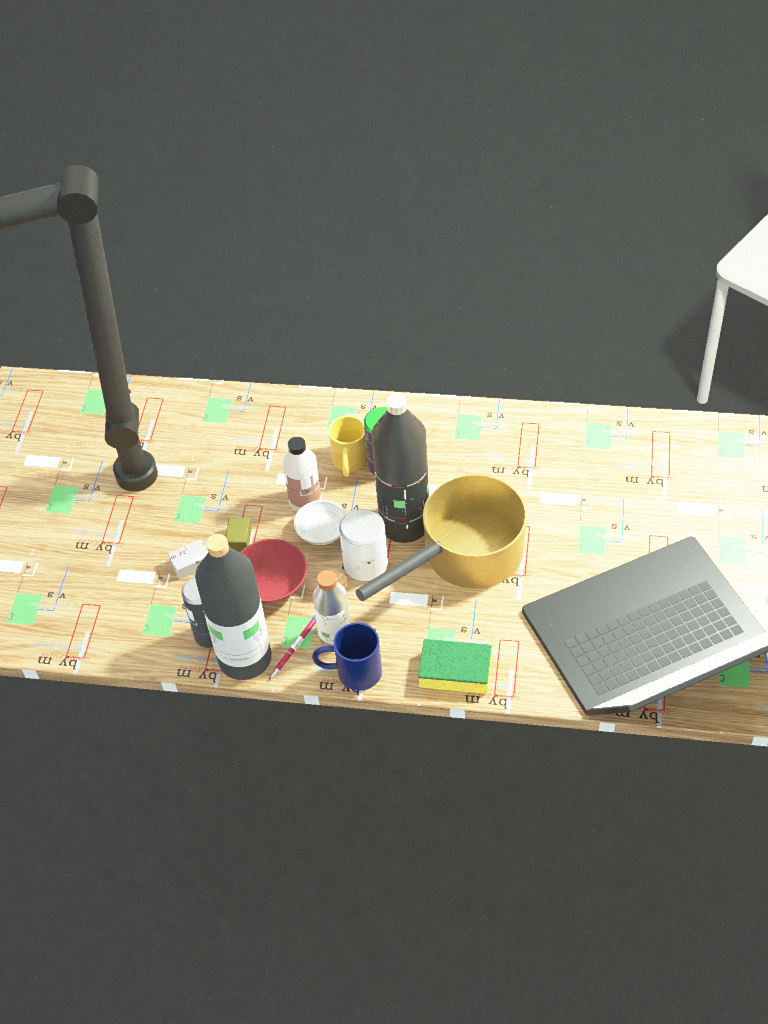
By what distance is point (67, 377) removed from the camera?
2.735 metres

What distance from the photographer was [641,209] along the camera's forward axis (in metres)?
4.264

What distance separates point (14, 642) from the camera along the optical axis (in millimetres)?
2373

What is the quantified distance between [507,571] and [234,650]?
1.553 feet

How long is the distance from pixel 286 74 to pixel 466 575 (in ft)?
9.486

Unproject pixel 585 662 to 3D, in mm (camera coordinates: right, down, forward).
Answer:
(318, 237, 2277)

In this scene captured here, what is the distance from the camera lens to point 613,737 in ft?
10.513

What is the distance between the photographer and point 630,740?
3198 mm

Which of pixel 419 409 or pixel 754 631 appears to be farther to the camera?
pixel 419 409

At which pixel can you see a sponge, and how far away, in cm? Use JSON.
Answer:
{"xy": [455, 666], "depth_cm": 225.9}

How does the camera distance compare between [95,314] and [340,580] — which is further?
[340,580]

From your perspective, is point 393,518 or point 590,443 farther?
point 590,443

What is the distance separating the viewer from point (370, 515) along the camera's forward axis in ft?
7.729

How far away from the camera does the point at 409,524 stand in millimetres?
2416

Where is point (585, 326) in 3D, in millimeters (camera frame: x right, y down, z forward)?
(556, -512, 3983)

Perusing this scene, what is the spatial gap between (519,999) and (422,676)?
95.8 centimetres

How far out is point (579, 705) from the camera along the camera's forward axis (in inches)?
88.40

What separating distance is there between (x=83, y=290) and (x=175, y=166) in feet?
7.953
